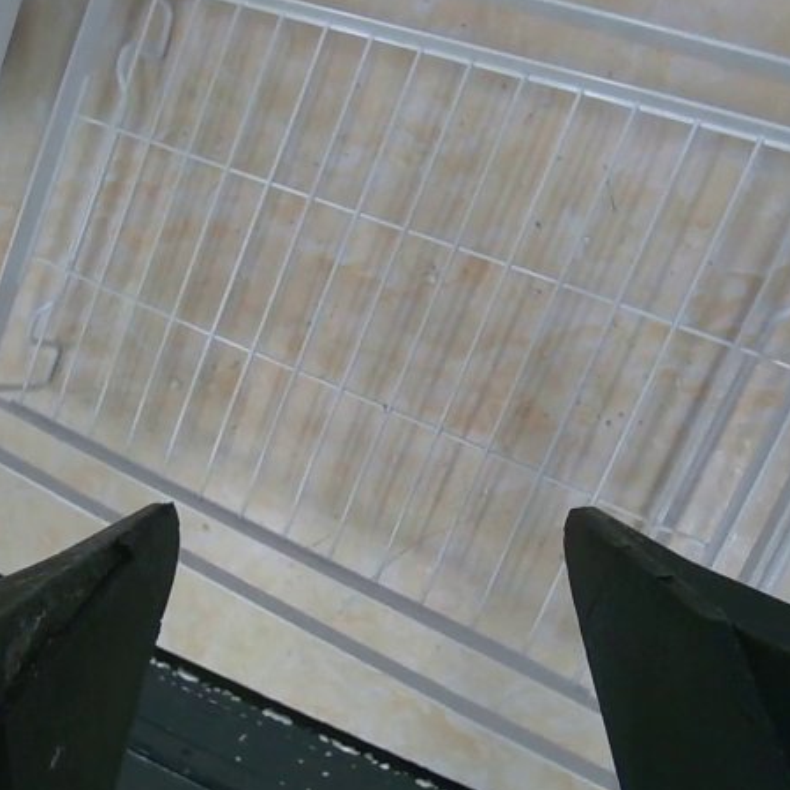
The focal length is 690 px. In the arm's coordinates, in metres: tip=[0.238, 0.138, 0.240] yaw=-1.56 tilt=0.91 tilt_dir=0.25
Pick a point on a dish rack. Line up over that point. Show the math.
Dish rack: at (391, 287)
Going straight down, the gripper lands at: (503, 450)
Gap right in the picture ≈ -0.062 m
Gap up in the picture ≈ 0.089 m
Picture right, in the arm's axes = (cos(yaw), sin(yaw)) = (cos(-1.56), sin(-1.56)) = (0.011, -1.000)
Picture up, in the arm's axes = (-sin(yaw), cos(yaw)) = (1.000, 0.011)
Move = gap right × picture right + gap up × picture up = -0.062 × (0.011, -1.000) + 0.089 × (1.000, 0.011) = (0.088, 0.063) m
Target = tip + move = (0.238, 0.138) + (0.088, 0.063) = (0.326, 0.201) m
Distance to move = √(0.088² + 0.063²) = 0.108 m
Lined up to begin with (within 0.02 m)? 0.108 ≥ 0.02, so no
